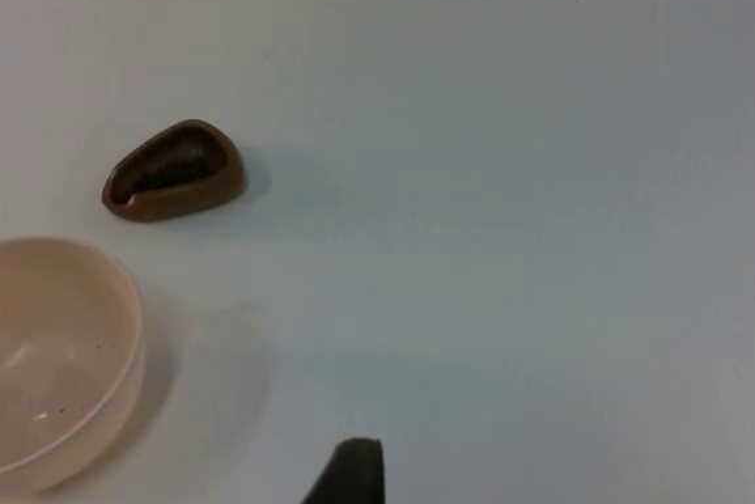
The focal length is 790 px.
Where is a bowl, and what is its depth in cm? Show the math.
Pixel: (71, 313)
Edge pixels: (72, 241), (72, 474)
Apparent size = 474 − 241 = 233 px
True size ≈ 12.8 cm
Depth = focal length × true size ÷ apparent size = 790 × 12.8 ÷ 233 = 43.4 cm
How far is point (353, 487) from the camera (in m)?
0.099
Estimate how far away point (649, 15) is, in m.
0.681
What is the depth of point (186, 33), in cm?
68.9
